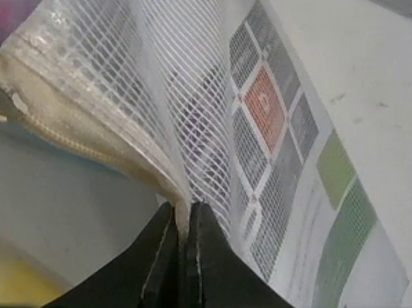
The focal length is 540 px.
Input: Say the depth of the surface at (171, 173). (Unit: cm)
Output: Estimated at 14.1 cm.
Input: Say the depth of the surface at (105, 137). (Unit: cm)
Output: Estimated at 13.0 cm.
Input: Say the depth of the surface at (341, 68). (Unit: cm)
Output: Estimated at 35.2 cm.
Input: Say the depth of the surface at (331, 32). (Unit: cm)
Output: Estimated at 34.4 cm.
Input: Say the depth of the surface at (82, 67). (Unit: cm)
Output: Estimated at 12.6 cm.
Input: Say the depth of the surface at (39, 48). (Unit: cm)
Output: Estimated at 12.1 cm.
